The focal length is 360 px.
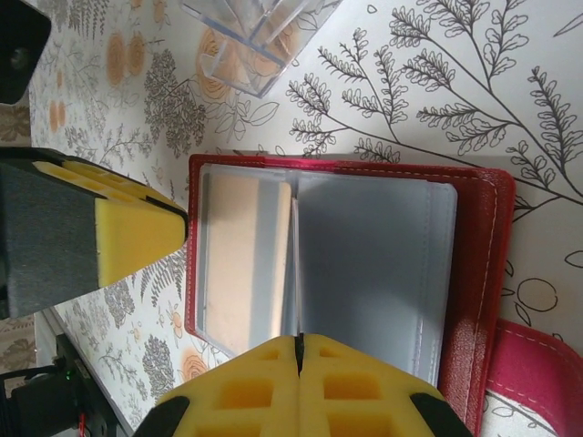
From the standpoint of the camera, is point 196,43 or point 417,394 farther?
point 196,43

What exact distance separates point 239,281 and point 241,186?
0.153 ft

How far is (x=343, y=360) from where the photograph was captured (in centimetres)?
7.6

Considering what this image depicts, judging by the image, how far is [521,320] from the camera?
96mm

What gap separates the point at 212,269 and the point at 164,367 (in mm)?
122

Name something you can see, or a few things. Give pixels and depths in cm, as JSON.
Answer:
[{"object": "beige card", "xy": [242, 263], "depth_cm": 17.2}]

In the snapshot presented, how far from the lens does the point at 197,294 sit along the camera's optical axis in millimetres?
205

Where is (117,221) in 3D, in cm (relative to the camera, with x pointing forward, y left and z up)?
(13.5, 6.7, -0.1)

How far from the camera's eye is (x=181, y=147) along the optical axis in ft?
0.71

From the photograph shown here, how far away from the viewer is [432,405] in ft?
0.19

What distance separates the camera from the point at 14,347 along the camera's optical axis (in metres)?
0.64

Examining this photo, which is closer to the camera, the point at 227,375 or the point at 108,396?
the point at 227,375

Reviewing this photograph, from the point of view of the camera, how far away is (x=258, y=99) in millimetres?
164

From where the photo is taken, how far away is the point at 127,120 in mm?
272

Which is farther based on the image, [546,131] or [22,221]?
[22,221]

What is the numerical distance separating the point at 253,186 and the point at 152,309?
0.16 meters

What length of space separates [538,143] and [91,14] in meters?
0.37

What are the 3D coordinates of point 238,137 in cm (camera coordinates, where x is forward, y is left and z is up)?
(17.7, 2.8, 4.0)
